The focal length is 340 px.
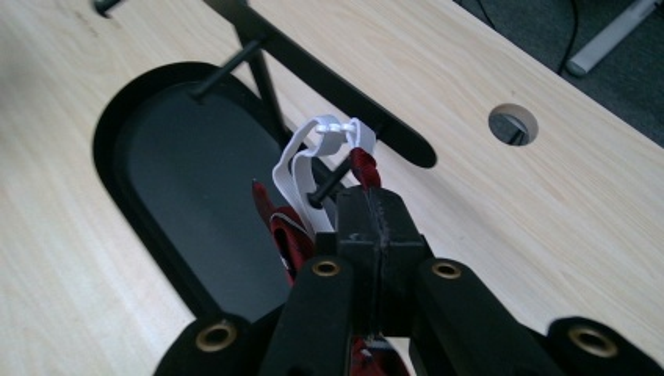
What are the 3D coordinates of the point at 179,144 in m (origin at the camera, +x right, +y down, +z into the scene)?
(-0.150, -0.042, 0.334)

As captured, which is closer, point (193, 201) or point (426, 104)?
point (193, 201)

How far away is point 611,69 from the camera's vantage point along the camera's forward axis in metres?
1.12

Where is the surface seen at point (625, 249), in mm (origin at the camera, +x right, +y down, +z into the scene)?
(254, 54, 292)

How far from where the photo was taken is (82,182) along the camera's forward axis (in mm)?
326

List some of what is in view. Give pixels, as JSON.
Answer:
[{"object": "end peg", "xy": [332, 182]}]

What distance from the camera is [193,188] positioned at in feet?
1.04

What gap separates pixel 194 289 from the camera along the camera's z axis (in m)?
0.29

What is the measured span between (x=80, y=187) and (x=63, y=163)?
35mm

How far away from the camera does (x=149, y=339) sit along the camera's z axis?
27.4 cm

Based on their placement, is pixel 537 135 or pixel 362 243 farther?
pixel 537 135

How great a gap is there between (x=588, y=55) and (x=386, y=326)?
4.519ft

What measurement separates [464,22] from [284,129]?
10.03 inches

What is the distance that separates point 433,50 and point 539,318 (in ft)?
0.92

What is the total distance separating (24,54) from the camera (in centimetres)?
38.5

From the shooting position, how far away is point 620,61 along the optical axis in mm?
1135

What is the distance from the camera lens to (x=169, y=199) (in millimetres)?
315

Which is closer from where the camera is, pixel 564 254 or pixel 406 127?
pixel 406 127
